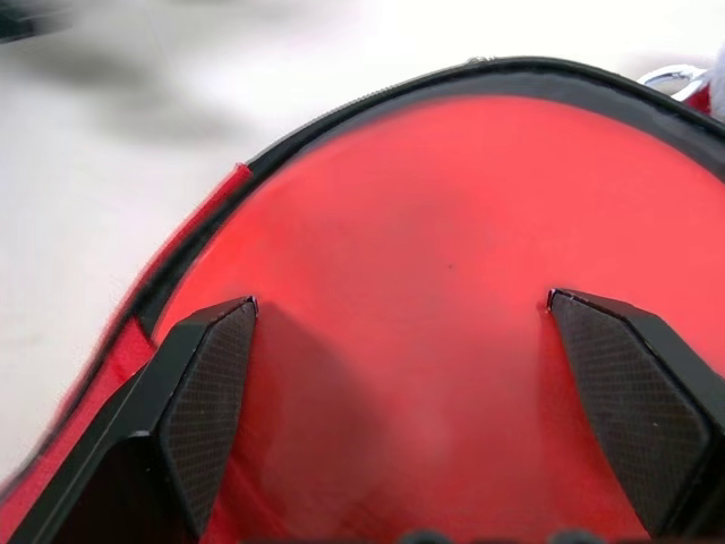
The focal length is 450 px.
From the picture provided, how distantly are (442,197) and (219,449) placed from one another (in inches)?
3.09

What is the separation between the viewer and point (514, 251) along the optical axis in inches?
4.29

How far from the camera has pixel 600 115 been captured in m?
0.134

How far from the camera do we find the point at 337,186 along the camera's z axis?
120 mm

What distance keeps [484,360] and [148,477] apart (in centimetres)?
6.8

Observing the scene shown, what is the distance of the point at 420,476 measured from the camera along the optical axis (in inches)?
3.44

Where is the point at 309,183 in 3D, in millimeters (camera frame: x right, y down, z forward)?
(-13, -24, 121)

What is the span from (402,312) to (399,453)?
1.21 inches

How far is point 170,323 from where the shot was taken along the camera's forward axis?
10.5cm

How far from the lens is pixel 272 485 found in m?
0.088

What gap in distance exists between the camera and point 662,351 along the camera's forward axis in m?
0.067

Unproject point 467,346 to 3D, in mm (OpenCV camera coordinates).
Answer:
(25, 17, 99)

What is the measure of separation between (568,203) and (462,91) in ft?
0.167

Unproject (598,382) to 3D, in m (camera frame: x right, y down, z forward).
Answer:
(0.045, 0.020, 0.081)

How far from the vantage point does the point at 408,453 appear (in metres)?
0.090

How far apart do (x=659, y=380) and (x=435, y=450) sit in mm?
43

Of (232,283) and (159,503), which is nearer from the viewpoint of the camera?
(159,503)

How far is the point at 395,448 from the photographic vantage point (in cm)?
9.0

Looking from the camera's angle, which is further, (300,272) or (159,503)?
(300,272)

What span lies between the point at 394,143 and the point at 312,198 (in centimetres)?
2.8

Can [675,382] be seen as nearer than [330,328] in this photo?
Yes
